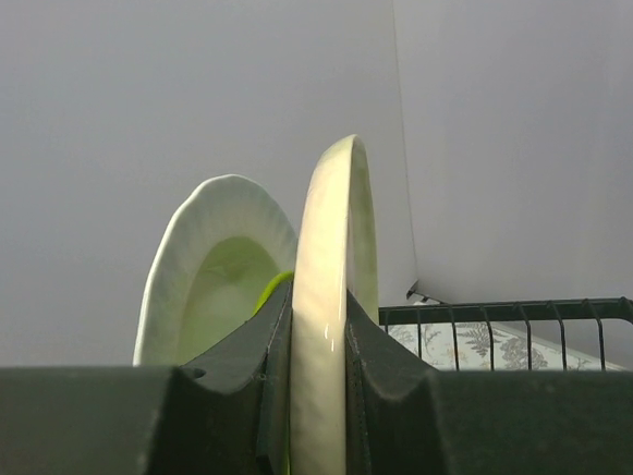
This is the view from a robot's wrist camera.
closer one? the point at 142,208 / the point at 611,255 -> the point at 142,208
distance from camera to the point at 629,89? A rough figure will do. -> 16 in
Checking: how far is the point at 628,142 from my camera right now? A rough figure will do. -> 17 in
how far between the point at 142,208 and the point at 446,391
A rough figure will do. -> 14 in
